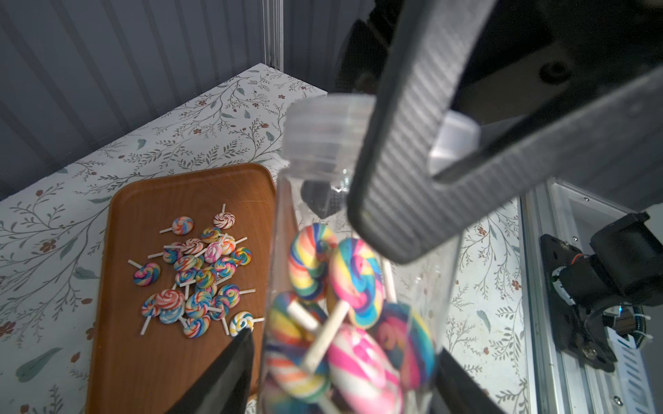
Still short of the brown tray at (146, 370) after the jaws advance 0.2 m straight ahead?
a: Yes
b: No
b: No
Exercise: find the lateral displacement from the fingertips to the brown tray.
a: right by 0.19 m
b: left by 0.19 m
b: left by 0.19 m
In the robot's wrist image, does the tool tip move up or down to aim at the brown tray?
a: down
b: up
a: down
